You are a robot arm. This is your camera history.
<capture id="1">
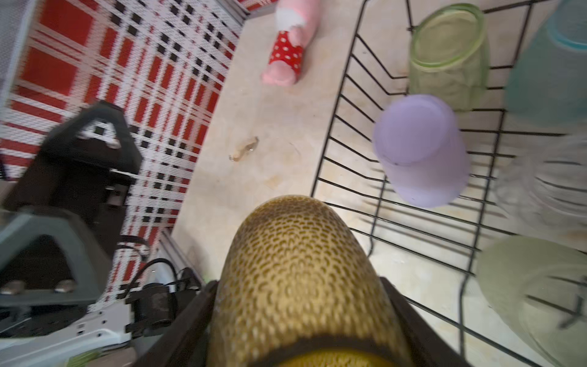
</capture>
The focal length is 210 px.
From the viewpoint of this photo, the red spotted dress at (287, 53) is 42.1 cm away.
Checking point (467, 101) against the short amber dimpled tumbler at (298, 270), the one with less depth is the short amber dimpled tumbler at (298, 270).
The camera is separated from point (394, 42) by 35.2 cm.
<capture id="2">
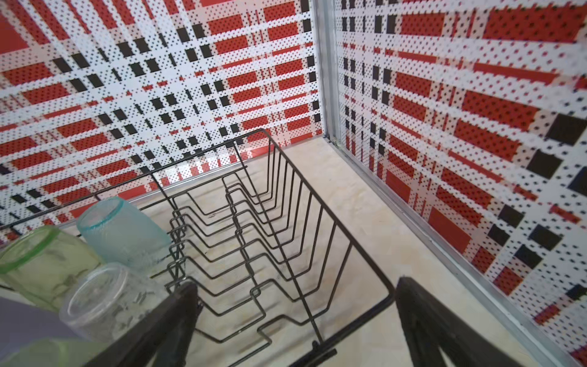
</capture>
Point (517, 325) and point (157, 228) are 48.7 cm apart.
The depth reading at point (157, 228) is 31.2 cm.
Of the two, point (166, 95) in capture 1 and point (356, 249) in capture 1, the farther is point (166, 95) in capture 1.
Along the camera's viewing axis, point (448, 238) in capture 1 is 25.8 cm out.
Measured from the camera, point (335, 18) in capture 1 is 44.2 cm away.
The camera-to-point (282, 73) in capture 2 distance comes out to 49.8 cm.
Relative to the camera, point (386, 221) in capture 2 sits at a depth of 32.3 cm.
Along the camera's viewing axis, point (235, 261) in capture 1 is 7.8 cm out.
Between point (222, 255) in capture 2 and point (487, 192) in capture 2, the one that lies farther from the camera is point (222, 255) in capture 2.
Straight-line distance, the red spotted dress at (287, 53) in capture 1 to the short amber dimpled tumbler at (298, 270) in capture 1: 44.5 cm.
